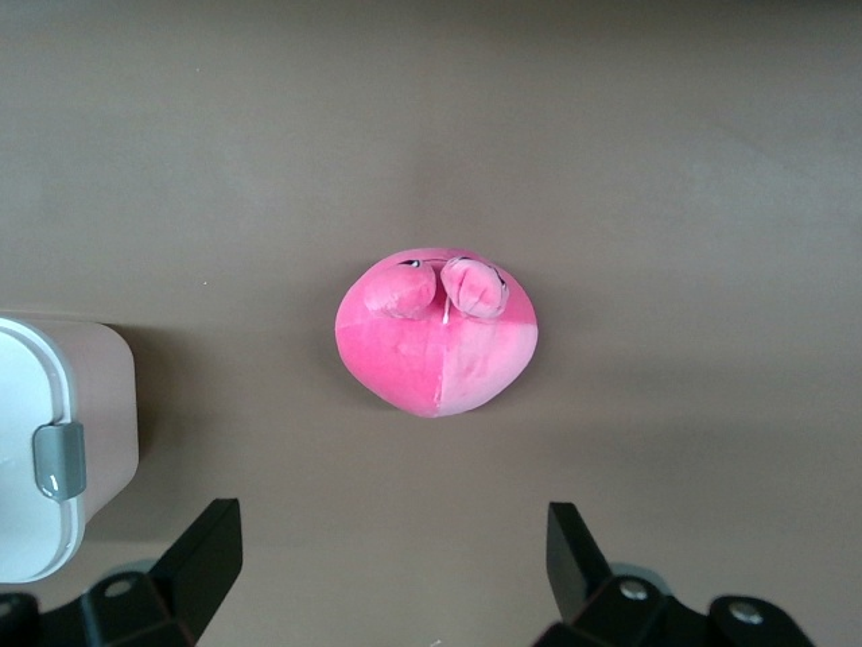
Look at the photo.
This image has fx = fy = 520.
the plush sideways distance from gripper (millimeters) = right by 14
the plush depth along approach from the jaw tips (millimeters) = 262
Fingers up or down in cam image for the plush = up
